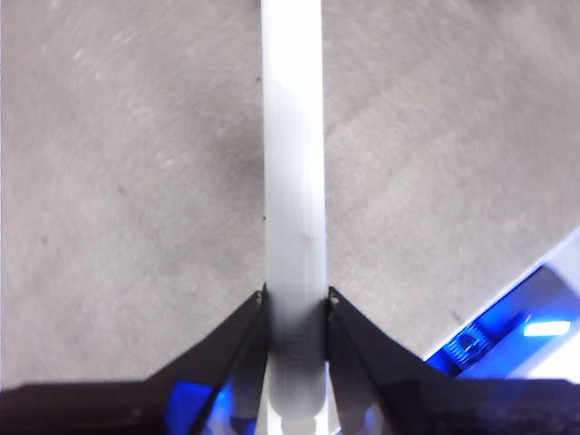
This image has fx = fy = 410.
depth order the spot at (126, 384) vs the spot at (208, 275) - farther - the spot at (208, 275)
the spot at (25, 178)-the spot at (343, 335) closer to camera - the spot at (343, 335)
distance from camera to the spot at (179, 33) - 36.5 cm
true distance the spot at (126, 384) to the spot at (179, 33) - 36.9 cm
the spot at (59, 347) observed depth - 31.9 cm
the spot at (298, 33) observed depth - 11.6 cm
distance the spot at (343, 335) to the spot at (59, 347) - 30.1 cm
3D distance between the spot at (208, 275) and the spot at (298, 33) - 23.6 cm
